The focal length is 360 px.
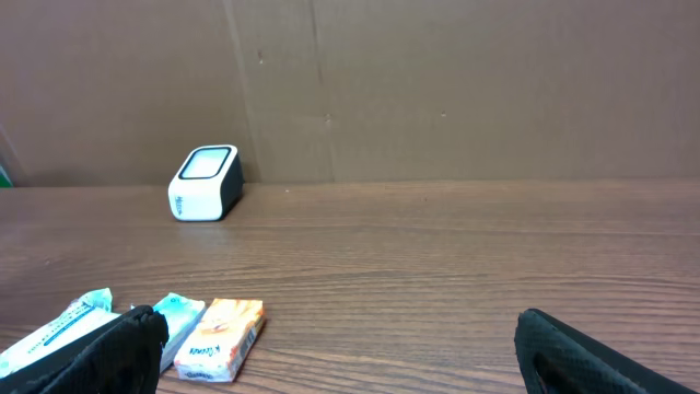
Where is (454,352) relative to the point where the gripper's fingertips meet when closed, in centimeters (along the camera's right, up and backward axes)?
(9.1, -9.8, -20.4)

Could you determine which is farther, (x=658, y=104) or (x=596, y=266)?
(x=658, y=104)

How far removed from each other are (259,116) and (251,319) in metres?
0.408

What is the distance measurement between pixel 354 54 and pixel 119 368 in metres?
0.550

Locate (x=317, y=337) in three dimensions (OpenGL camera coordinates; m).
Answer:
(-0.027, -0.132, -0.329)

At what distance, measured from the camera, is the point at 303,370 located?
11.75 inches

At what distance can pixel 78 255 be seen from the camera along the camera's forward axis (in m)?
0.510

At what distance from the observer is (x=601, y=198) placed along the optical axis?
503 millimetres

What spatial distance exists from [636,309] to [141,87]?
79.5 cm

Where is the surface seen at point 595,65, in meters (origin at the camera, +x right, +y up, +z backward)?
(0.355, 0.186, -0.501)

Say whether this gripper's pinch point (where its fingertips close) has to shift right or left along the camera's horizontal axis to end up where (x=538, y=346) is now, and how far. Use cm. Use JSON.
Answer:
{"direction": "right", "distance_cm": 4.6}

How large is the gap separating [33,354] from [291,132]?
44.8cm

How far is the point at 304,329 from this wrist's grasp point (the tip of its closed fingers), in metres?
0.264

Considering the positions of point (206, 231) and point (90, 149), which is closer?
point (206, 231)

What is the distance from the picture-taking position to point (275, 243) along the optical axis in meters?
0.486

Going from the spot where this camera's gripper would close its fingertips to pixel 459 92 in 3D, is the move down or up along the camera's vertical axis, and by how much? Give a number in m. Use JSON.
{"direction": "up", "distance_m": 0.196}

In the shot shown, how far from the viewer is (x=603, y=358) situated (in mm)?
66

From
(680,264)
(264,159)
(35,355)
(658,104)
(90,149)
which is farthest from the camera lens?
(90,149)

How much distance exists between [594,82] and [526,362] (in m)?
0.564

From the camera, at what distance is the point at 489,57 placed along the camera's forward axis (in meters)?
0.523

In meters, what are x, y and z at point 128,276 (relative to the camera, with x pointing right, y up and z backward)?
(-0.278, -0.103, -0.448)

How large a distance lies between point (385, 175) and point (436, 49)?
0.222 meters

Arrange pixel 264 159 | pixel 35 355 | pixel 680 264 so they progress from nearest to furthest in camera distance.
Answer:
1. pixel 35 355
2. pixel 680 264
3. pixel 264 159

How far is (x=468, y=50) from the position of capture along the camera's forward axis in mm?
525

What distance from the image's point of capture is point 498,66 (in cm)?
52.6

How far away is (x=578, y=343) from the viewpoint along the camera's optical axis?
7.2 centimetres

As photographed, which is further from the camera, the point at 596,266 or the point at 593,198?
the point at 593,198
